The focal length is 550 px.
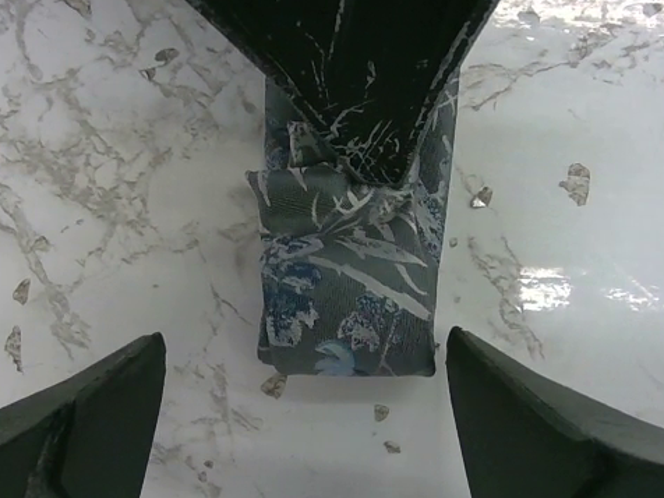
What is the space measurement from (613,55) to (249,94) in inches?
3.81

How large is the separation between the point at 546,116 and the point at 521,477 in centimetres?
9.5

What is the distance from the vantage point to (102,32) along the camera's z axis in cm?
16.1

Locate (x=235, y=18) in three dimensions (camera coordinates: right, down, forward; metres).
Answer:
(-0.018, -0.041, 0.100)

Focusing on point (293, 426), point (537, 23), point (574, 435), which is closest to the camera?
point (574, 435)

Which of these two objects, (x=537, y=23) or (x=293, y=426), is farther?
(x=293, y=426)

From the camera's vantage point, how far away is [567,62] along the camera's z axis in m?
0.146

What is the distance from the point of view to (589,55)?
145 mm

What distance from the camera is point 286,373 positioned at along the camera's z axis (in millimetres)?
135

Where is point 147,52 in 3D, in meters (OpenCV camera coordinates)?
(-0.054, -0.057, 0.160)

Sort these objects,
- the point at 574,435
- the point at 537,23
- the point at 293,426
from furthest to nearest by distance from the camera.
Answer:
the point at 293,426 > the point at 537,23 > the point at 574,435

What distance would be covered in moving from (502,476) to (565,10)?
4.54 inches

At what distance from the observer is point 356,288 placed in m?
0.129

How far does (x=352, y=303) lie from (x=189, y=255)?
2.48 inches

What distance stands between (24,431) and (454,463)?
127 mm

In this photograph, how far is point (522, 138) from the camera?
150 millimetres

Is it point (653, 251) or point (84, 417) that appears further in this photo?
point (653, 251)

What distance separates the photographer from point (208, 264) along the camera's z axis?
167 mm

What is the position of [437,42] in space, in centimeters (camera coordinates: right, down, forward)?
(2.0, -3.8, 10.5)

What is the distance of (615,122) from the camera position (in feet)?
0.481

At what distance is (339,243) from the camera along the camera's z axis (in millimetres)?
132

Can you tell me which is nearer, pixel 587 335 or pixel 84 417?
pixel 84 417
